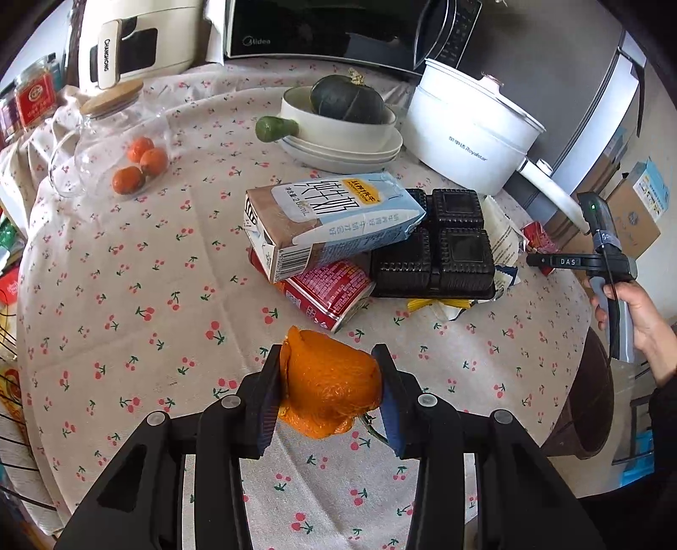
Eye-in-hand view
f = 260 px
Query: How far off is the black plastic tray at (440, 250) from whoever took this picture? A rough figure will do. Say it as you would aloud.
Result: Nineteen centimetres.
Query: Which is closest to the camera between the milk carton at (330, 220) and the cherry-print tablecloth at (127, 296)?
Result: The milk carton.
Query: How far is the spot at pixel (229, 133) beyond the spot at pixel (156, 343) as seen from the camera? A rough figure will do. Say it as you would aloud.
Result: Sixteen centimetres.
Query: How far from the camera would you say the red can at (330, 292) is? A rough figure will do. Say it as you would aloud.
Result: Sixteen centimetres.
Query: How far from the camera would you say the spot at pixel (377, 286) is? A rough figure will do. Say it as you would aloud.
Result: Twenty-one centimetres.
